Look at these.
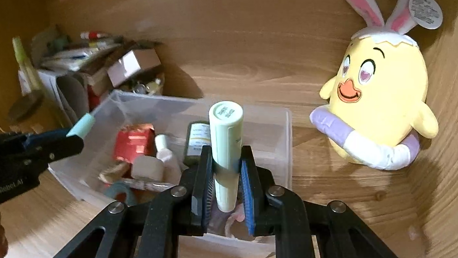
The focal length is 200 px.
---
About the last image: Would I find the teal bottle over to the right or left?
Left
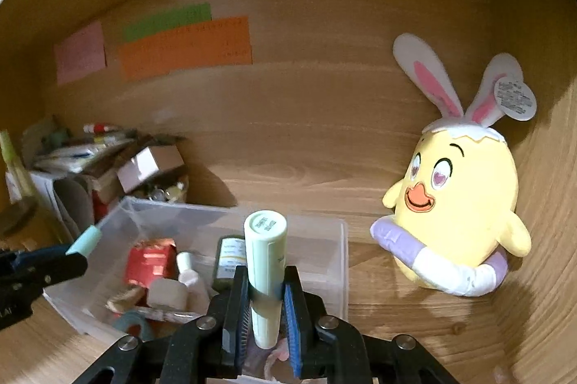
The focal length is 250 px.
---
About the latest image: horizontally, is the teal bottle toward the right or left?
Left
